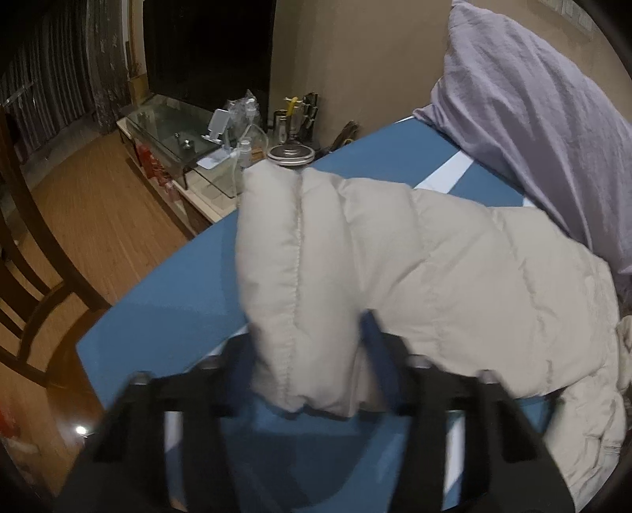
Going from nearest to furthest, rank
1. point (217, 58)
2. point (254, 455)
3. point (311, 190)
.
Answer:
point (254, 455)
point (311, 190)
point (217, 58)

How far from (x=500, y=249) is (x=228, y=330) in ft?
0.677

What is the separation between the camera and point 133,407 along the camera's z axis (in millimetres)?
47

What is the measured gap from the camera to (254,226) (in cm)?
12.5

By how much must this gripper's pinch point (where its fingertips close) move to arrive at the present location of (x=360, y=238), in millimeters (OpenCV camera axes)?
(28, -47, 12)

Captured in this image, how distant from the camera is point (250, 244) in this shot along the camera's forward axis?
0.123 m

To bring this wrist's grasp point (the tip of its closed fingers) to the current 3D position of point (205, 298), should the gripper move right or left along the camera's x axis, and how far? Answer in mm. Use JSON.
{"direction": "left", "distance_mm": 62}

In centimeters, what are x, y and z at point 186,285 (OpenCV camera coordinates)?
(-7.7, 1.7, 13.2)

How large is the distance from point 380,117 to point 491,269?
1.987ft

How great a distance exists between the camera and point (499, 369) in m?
0.109

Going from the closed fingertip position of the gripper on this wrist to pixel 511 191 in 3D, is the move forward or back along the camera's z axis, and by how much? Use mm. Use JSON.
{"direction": "forward", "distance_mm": 140}

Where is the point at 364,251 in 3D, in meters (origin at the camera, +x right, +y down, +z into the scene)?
(0.029, -0.004, 0.139)

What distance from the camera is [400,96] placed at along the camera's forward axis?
1.675 feet

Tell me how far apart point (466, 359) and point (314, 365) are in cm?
9.1

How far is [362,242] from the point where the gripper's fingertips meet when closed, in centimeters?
5.3

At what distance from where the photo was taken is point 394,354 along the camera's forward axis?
0.270 feet

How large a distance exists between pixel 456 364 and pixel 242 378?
0.371 feet

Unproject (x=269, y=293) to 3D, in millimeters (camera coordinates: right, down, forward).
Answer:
(-21, 17, 114)

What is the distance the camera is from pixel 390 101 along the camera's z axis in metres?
0.540

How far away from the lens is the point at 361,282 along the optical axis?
13.1 centimetres

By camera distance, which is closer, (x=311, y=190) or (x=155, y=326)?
(x=155, y=326)

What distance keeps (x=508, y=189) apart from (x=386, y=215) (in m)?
0.285

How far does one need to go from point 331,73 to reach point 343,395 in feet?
2.595

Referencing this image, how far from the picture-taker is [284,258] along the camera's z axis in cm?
12.1

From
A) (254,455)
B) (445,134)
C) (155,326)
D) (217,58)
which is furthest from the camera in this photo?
(217,58)

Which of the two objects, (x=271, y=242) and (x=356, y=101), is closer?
(x=271, y=242)
